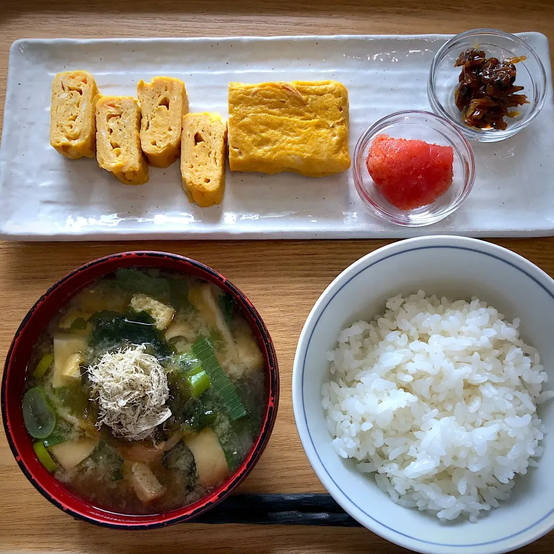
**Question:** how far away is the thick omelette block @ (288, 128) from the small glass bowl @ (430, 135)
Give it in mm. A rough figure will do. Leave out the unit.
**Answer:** 79

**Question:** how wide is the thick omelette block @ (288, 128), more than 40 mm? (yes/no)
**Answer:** Yes

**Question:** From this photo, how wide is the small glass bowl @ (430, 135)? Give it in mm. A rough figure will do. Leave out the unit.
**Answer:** 63

